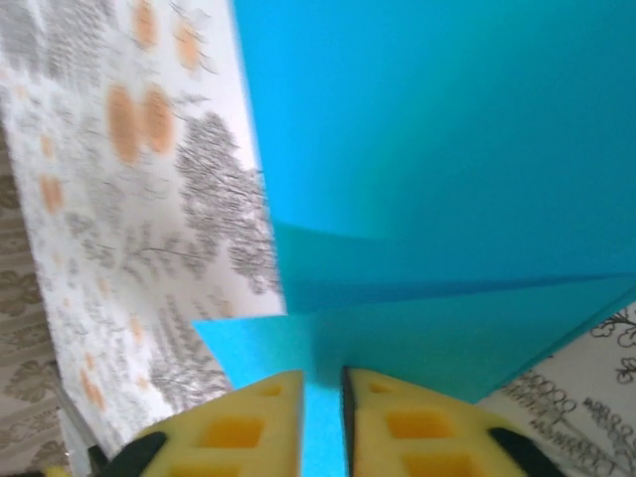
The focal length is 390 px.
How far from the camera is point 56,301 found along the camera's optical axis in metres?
0.435

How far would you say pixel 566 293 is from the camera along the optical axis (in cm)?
7.1

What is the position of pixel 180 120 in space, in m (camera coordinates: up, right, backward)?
(0.048, -0.058, -0.159)

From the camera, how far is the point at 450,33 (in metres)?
0.077

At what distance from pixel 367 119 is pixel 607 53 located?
0.048 metres

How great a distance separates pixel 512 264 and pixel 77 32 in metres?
0.261

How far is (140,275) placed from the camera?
0.227m

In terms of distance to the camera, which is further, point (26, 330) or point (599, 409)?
point (26, 330)

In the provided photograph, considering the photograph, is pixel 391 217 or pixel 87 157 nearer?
pixel 391 217

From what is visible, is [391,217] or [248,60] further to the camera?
[248,60]

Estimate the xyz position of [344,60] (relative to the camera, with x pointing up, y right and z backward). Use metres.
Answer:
(0.044, 0.006, -0.096)

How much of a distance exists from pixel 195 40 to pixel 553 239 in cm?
13.3

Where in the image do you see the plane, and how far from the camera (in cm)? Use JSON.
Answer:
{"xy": [447, 148], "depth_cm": 8.2}

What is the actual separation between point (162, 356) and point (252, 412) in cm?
18.3

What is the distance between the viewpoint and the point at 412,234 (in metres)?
0.093

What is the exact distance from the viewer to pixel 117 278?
259mm

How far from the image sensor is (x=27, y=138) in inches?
14.49

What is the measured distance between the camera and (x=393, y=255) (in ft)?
0.317
